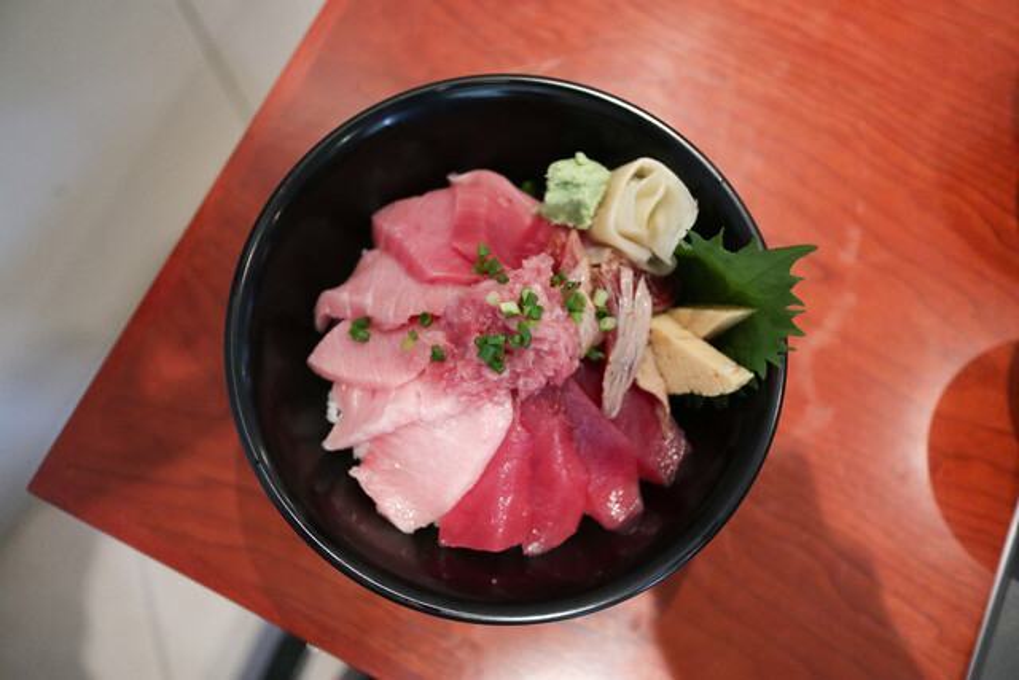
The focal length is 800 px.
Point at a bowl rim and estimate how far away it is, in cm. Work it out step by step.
Location: (359, 566)
Edge pixels: (301, 160), (621, 599)
Size in the image = sqrt((621 - 301)^2 + (599 - 160)^2) = 543 px
Physical size: about 16.3 cm
Distance = focal length * physical size / size in the image = 800 * 16.3 / 543 = 24.0 cm
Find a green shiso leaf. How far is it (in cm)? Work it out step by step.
Location: (747, 292)
Edge pixels: (694, 233), (788, 349)
Size in the image = sqrt((788 - 694)^2 + (349 - 233)^2) = 149 px
Physical size: about 4.8 cm
Distance = focal length * physical size / size in the image = 800 * 4.8 / 149 = 25.8 cm
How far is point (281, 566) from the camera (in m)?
0.302
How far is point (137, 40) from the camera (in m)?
0.368
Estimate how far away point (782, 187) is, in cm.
33.3
